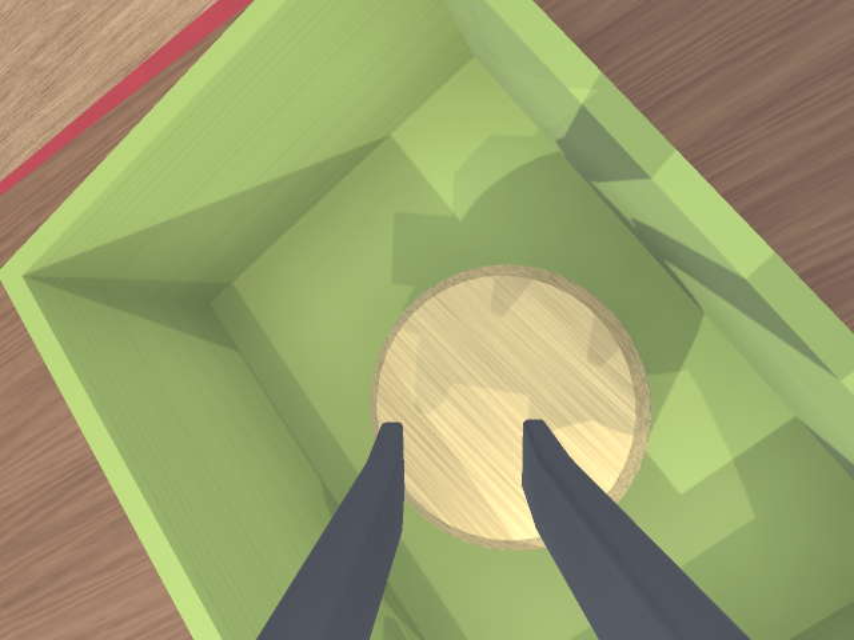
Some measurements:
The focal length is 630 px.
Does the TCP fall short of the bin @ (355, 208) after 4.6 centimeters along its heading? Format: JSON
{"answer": true}

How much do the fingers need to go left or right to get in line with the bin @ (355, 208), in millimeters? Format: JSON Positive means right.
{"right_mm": -36}

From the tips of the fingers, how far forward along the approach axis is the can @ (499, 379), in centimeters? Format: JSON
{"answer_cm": 3.3}

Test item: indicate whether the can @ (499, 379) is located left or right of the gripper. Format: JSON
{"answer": "right"}

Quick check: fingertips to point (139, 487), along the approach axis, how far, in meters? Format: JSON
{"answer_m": 0.008}

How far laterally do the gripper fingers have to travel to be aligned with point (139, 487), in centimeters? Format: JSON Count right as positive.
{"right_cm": -8.4}

